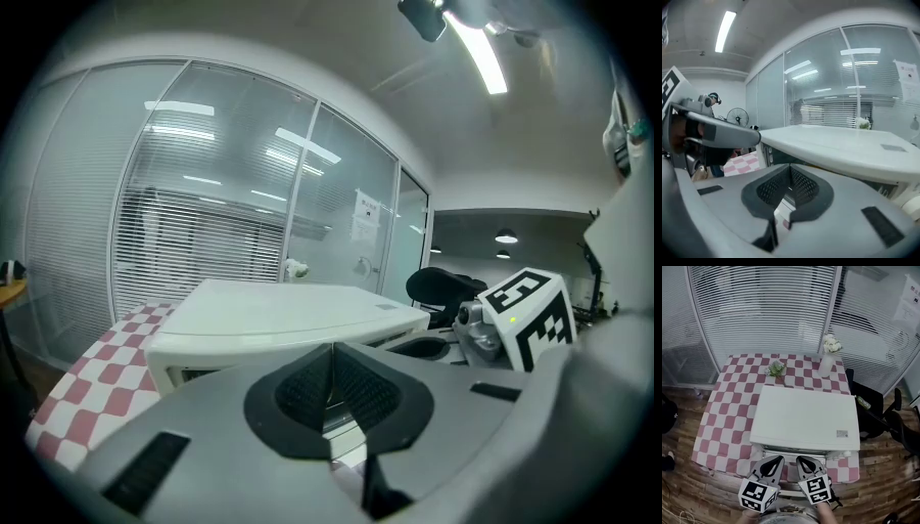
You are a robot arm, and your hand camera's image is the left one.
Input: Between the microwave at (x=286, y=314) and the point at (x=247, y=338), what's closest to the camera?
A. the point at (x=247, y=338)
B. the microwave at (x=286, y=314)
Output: A
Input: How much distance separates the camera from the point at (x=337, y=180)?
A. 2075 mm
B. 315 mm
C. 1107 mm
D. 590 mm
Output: C
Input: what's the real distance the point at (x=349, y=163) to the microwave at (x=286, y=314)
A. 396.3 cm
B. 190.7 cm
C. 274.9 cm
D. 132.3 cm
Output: D
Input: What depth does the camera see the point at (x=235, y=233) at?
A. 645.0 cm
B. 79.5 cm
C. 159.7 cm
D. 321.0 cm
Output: B
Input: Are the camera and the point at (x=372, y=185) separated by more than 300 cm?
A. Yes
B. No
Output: B
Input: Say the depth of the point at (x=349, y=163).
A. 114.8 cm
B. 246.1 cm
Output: A
